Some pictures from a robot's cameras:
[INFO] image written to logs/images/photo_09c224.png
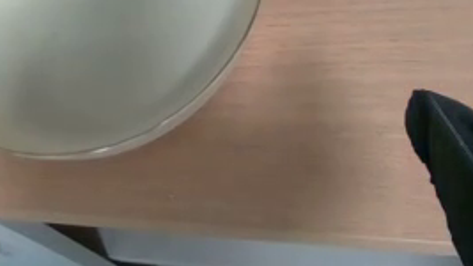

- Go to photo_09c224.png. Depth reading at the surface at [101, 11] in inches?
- 9.1 inches
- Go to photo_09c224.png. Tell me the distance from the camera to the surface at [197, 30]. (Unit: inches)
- 8.7 inches
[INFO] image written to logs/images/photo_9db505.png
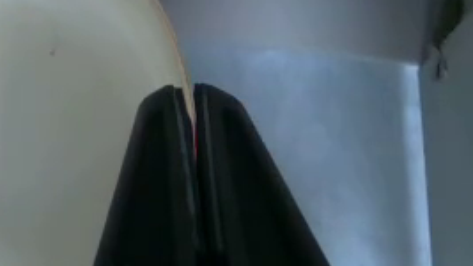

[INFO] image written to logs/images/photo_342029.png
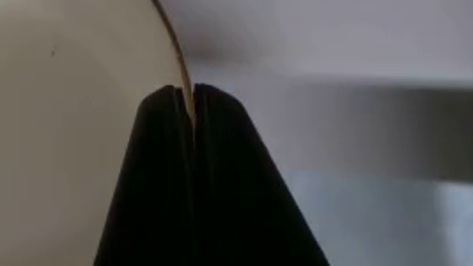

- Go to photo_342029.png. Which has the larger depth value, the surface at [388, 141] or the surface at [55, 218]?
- the surface at [388, 141]
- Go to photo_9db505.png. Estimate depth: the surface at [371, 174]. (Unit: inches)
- 36.3 inches
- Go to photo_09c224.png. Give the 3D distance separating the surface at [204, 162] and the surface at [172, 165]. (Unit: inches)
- 0.4 inches
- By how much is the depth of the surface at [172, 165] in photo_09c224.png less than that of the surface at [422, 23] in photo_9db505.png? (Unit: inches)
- 22.8 inches
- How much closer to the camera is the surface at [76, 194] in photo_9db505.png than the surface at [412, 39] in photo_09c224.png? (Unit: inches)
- 2.2 inches
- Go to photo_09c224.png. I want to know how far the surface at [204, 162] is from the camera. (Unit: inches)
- 7.9 inches
